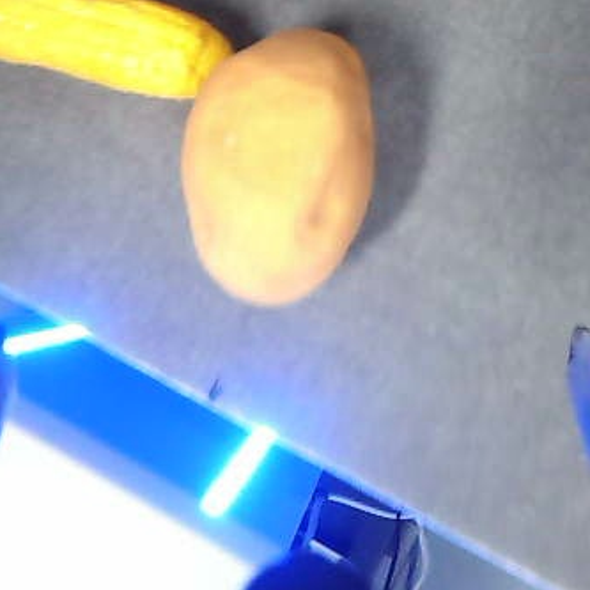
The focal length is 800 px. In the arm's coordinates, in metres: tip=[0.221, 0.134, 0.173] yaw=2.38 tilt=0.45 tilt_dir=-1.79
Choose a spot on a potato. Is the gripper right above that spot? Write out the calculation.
Potato: pixel (280, 162)
Spot straight below the gripper: (398, 270)
Offset right in the picture: about -0.030 m
Offset up in the picture: about 0.037 m
Picture right, in the arm's axes = (cos(yaw), sin(yaw)) = (cos(2.38), sin(2.38)) = (-0.724, 0.690)
Picture up, in the arm's axes = (-sin(yaw), cos(yaw)) = (-0.690, -0.724)
Move = offset right * picture right + offset up * picture up = -0.030 * (-0.724, 0.690) + 0.037 * (-0.690, -0.724) = (-0.004, -0.047) m
New position = tip + move = (0.221, 0.134) + (-0.004, -0.047) = (0.217, 0.087) m
Distance to move = sqrt((-0.004)^2 + (-0.047)^2) = 0.047 m
Lined up (within 0.02 m)? 0.047 >= 0.02, so no
